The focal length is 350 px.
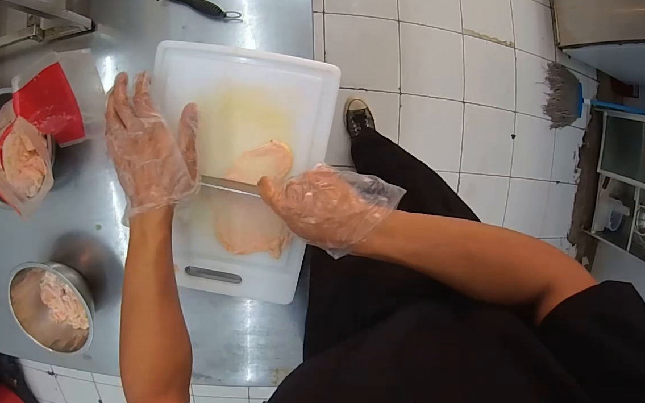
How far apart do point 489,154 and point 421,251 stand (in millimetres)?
1317

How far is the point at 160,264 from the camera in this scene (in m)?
0.358

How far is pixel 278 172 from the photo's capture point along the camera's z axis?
46.0 cm

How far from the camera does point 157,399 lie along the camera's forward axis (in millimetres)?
308

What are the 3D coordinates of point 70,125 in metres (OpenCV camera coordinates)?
(-0.329, -0.110, 0.369)

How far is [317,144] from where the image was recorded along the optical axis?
0.467 m

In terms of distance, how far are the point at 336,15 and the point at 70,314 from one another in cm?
130.7

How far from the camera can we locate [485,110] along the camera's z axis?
141.0cm

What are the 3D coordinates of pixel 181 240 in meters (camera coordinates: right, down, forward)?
(-0.201, 0.055, 0.468)

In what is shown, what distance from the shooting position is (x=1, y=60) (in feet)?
1.216

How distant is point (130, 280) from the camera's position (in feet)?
1.138

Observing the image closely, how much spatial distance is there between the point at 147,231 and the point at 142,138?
0.363ft

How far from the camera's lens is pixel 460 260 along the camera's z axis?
0.326 meters

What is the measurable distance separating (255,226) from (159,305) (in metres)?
0.176

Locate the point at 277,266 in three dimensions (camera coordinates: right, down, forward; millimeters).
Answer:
(-65, 93, 493)

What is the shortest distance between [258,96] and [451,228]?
0.277 meters

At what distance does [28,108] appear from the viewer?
0.888 feet

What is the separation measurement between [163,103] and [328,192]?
0.246 m
